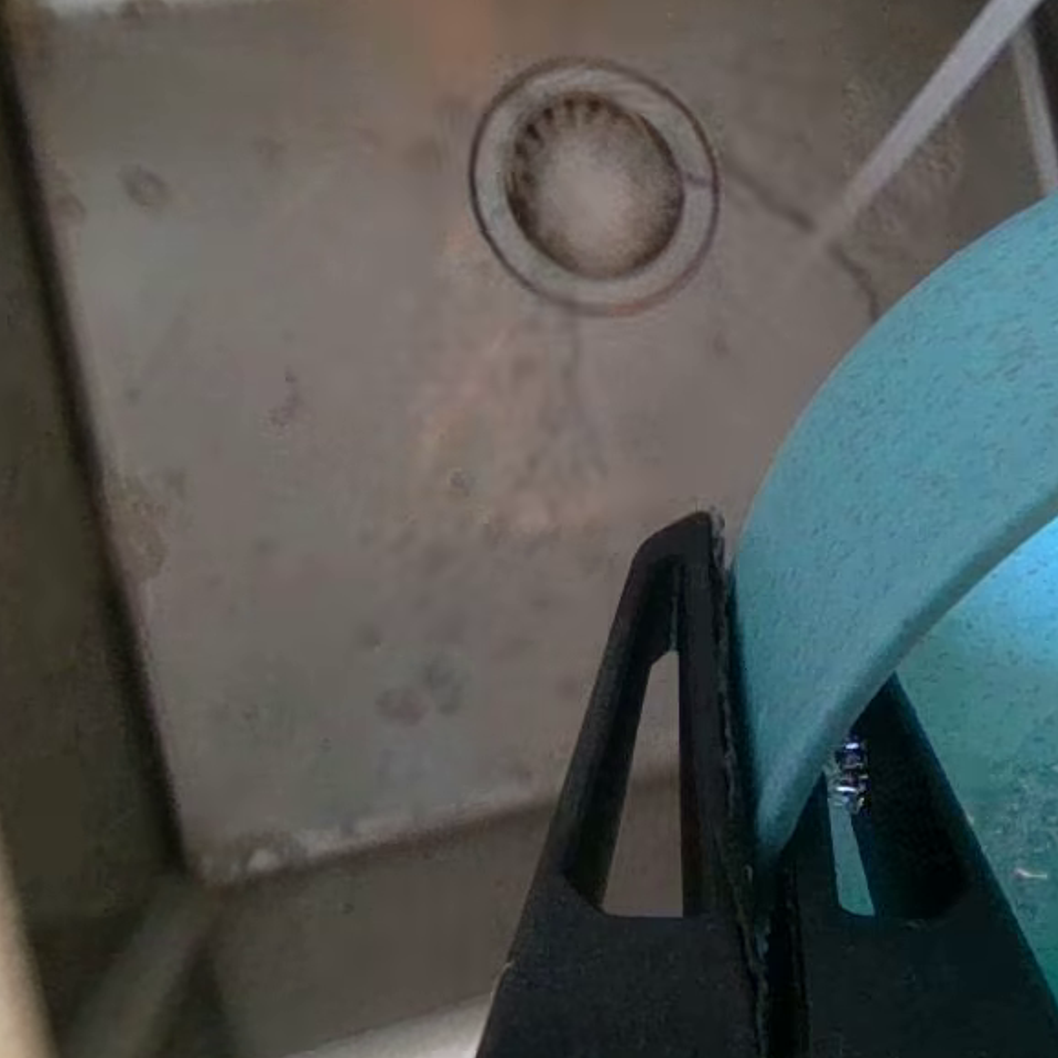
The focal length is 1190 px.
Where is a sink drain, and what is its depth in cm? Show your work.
Pixel: (586, 154)
Edges: (480, 130), (706, 243)
Size in the image = √((706 − 480)² + (243 − 130)²) = 253 px
Real size ≈ 11.2 cm
Depth = focal length × real size / size in the image = 1190 × 11.2 / 253 = 52.7 cm
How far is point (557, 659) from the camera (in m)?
0.53
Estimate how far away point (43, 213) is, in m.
0.46
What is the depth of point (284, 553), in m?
0.50
